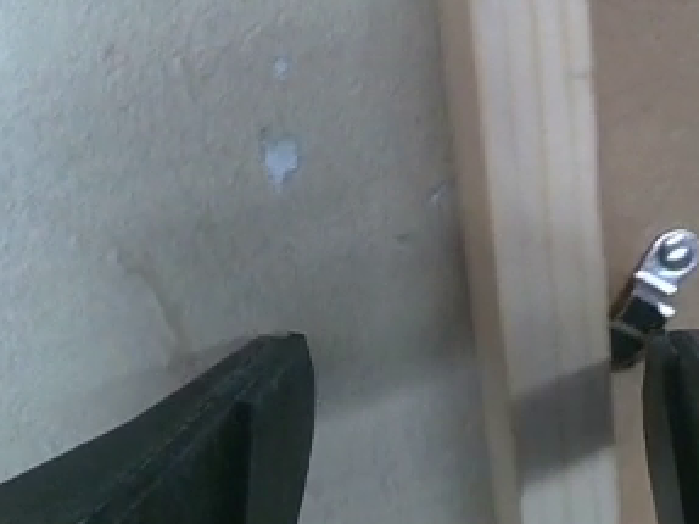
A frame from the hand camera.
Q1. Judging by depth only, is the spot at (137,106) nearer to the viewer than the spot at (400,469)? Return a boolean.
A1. True

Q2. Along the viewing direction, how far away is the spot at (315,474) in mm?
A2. About 166 mm.

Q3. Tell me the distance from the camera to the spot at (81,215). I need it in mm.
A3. About 145 mm.

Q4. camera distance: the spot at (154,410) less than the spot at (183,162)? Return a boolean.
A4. True

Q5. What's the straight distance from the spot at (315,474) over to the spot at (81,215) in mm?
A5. About 53 mm.

